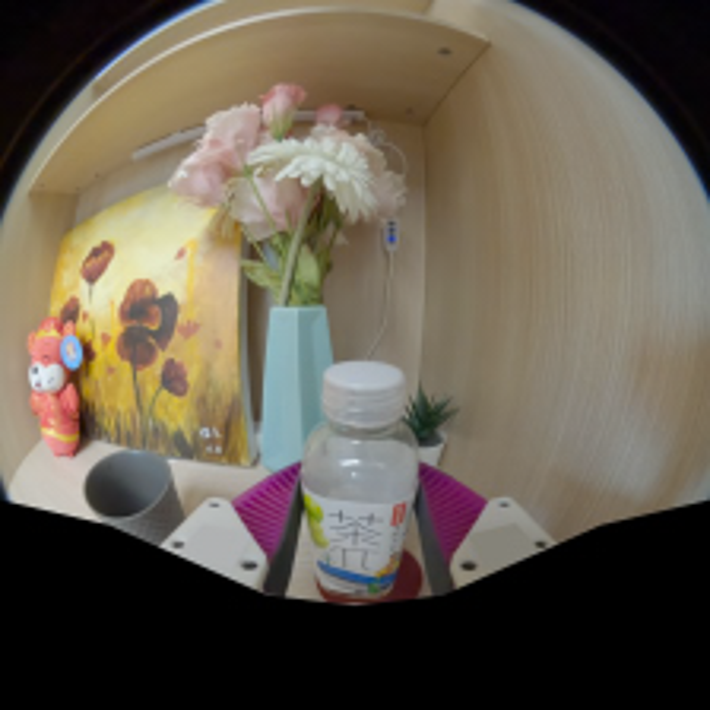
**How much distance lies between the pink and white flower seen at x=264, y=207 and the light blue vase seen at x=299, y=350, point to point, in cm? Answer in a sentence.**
They're about 13.1 cm apart.

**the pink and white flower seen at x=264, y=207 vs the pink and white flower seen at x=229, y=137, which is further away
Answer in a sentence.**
It would be the pink and white flower seen at x=264, y=207.

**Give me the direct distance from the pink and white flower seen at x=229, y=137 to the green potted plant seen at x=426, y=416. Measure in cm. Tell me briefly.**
~32.5 cm

